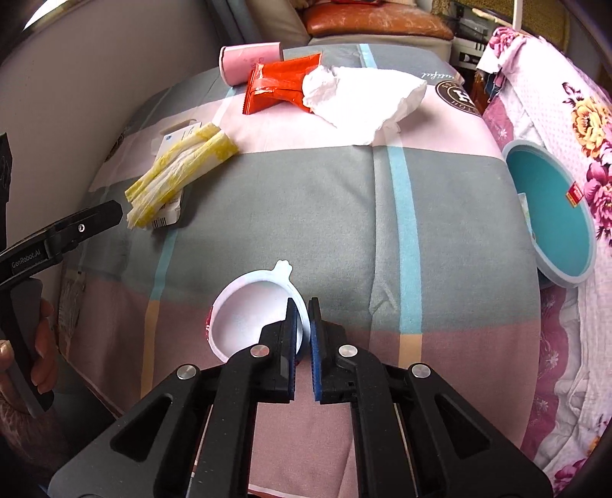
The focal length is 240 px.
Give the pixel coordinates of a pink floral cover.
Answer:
(574, 115)

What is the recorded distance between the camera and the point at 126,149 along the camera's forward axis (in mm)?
318

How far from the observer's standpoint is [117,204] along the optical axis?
132 mm

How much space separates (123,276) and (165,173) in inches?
4.76

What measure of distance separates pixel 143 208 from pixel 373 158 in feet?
0.707

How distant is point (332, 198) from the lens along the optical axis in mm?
183

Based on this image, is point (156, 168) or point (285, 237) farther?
point (156, 168)

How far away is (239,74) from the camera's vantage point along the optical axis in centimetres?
26.2

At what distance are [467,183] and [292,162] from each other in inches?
6.35

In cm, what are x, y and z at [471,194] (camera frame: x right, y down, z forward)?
(14.4, -4.5, 15.8)

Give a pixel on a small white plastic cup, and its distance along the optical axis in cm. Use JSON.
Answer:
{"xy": [249, 314], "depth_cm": 12.2}

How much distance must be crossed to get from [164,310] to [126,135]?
1.372 feet

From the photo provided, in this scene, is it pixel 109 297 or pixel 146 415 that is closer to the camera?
pixel 146 415

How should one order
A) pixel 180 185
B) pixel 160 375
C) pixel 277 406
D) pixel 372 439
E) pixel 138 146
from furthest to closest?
pixel 138 146, pixel 180 185, pixel 160 375, pixel 277 406, pixel 372 439

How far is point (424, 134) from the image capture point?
0.190 m

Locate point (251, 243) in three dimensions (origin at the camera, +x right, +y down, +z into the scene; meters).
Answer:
(-0.040, -0.003, 0.183)

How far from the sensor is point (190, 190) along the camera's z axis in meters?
0.224

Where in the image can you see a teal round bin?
(551, 215)

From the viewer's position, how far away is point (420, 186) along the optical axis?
6.73 inches

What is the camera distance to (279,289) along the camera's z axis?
115 millimetres
